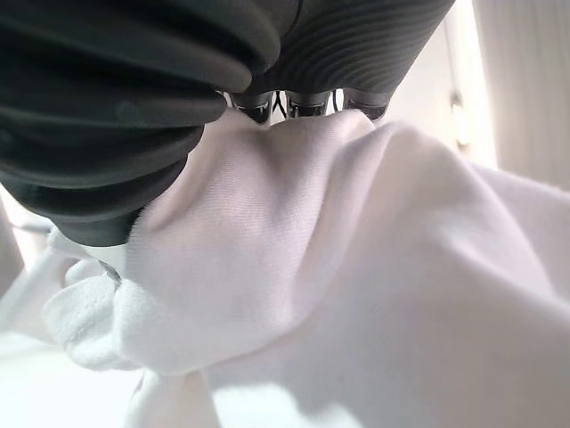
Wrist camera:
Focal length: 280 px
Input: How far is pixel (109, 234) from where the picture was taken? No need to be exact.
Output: 69 millimeters
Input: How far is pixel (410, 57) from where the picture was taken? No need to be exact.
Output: 80 millimeters
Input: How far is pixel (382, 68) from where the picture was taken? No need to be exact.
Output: 81 millimeters
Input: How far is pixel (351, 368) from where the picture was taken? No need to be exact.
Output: 89 millimeters
